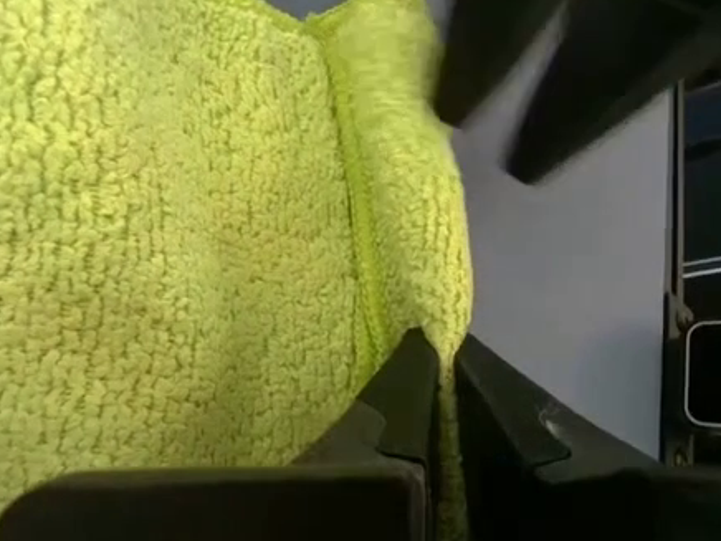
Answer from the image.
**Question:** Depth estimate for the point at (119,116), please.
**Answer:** Approximately 9.6 cm

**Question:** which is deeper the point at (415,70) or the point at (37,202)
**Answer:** The point at (415,70)

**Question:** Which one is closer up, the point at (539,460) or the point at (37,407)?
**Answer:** The point at (539,460)

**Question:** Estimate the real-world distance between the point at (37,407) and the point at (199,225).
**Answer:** Approximately 4.0 cm

